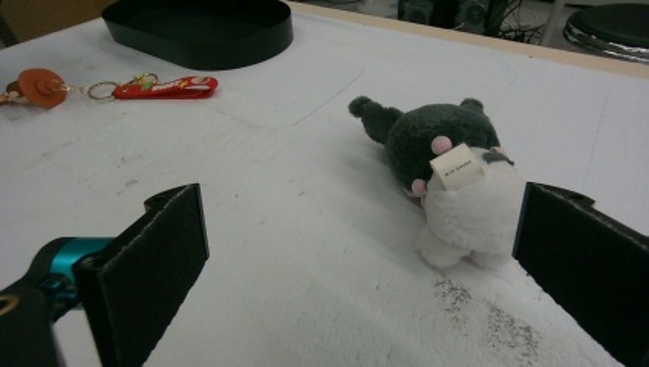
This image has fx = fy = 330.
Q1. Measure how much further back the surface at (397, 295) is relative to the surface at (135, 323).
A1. 10.3 centimetres

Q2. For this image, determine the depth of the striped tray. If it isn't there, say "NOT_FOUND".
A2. NOT_FOUND

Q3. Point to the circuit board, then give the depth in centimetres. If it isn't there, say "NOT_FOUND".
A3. NOT_FOUND

